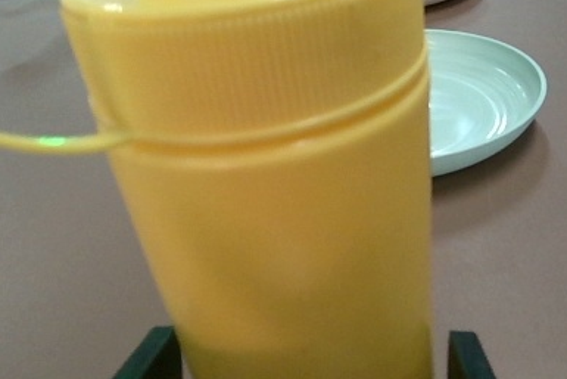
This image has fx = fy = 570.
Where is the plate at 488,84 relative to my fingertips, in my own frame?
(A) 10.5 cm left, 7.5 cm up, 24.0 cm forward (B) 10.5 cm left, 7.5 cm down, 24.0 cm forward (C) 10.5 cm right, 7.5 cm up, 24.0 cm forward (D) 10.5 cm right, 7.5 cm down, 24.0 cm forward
C
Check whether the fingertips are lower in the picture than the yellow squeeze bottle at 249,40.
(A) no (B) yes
B
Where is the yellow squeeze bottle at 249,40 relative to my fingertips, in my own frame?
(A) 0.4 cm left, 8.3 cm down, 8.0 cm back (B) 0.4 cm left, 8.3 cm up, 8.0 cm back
B
